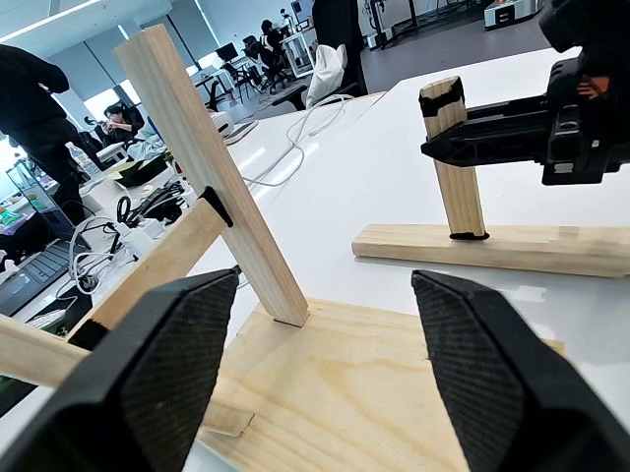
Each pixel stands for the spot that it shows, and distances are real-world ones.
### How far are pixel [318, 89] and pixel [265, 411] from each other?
148.3 centimeters

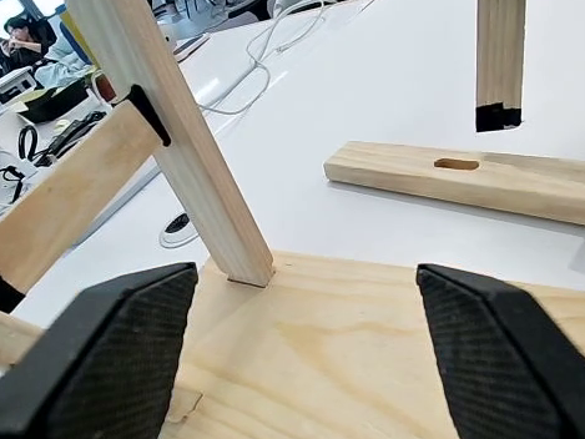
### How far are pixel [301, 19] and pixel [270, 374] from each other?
78.0 centimeters

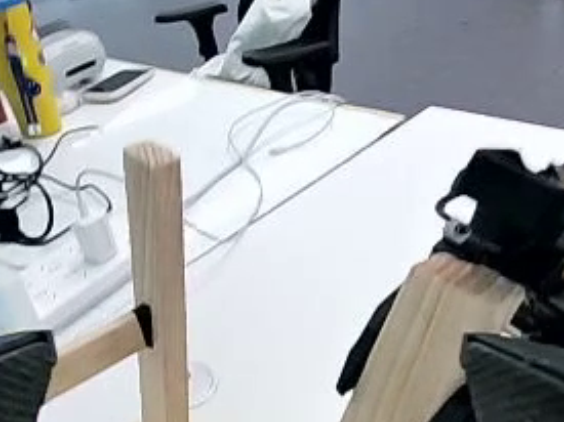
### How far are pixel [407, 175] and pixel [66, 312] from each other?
43.9 centimeters

